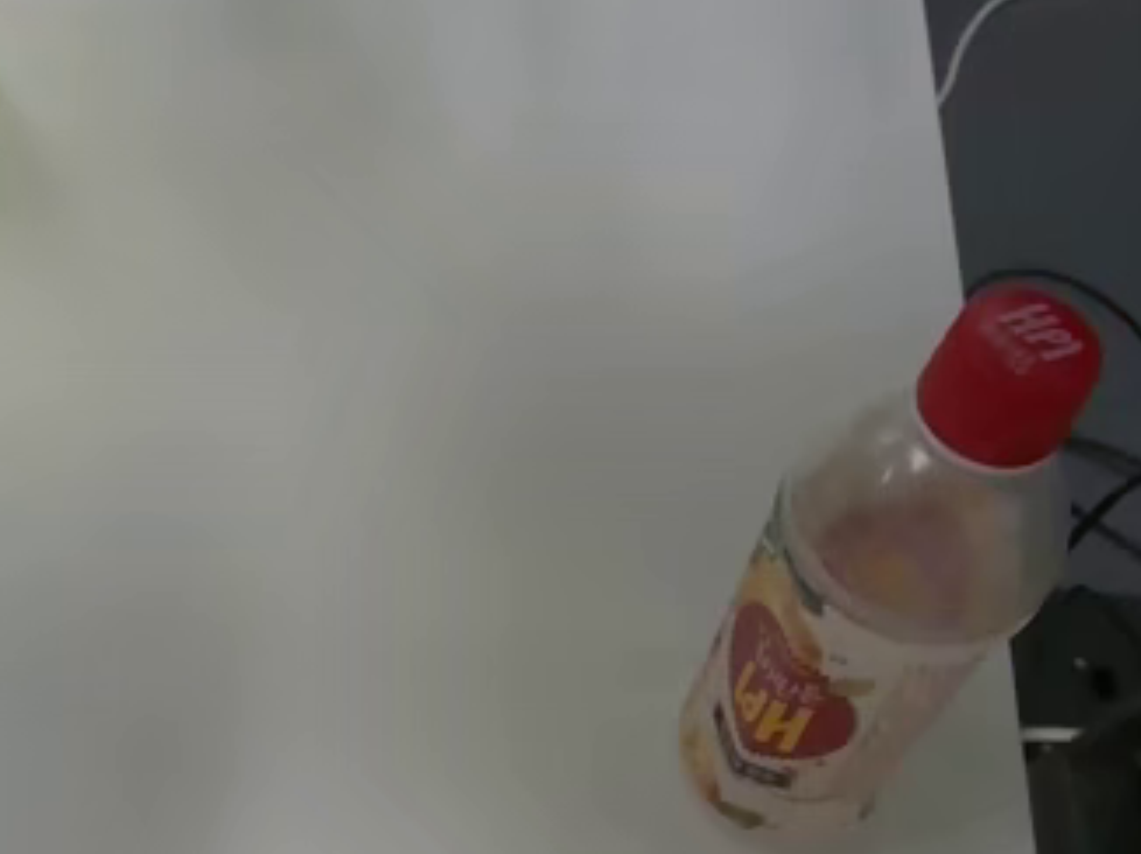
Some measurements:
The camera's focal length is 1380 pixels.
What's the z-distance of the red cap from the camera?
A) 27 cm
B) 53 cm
A
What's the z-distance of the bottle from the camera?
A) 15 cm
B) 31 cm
B
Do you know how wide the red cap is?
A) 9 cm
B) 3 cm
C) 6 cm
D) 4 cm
B
